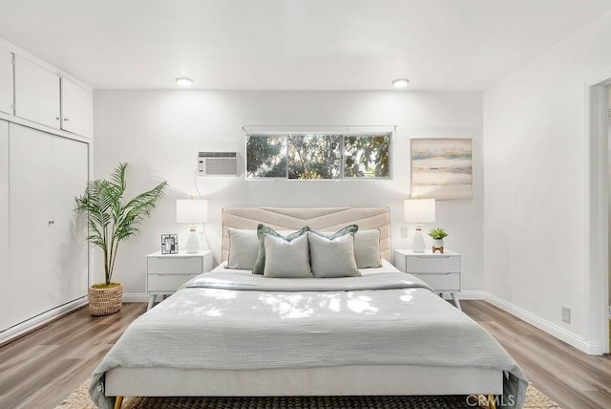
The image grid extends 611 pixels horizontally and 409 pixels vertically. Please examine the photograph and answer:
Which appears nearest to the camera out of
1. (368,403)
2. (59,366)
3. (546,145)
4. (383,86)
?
(368,403)

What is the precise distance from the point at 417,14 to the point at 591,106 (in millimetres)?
1580

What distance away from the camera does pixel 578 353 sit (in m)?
2.85

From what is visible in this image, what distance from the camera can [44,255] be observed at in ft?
11.8

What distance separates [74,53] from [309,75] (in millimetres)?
2253

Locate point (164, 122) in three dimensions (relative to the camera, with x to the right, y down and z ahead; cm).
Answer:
(-171, -99, 437)

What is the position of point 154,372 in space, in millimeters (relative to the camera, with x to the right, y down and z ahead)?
(-817, 904, 1944)

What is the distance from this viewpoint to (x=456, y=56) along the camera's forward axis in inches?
135

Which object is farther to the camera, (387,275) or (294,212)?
(294,212)

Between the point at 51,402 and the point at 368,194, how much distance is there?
11.4 feet

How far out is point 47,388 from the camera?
2350 millimetres

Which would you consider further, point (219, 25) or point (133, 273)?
point (133, 273)

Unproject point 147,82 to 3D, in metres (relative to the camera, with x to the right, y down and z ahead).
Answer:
(-1.80, -1.39, 4.10)

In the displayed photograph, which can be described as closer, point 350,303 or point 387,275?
point 350,303

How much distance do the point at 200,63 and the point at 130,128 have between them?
1.43 metres

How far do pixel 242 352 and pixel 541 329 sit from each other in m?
2.93

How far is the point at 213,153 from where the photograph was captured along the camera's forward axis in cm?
432

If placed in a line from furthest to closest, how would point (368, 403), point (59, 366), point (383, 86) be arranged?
1. point (383, 86)
2. point (59, 366)
3. point (368, 403)

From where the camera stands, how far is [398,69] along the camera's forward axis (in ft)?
12.2

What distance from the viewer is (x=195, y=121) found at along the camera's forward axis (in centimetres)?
438

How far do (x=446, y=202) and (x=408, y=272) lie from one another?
114cm

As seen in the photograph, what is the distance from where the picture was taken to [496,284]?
4.18 metres

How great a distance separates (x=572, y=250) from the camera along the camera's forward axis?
303cm
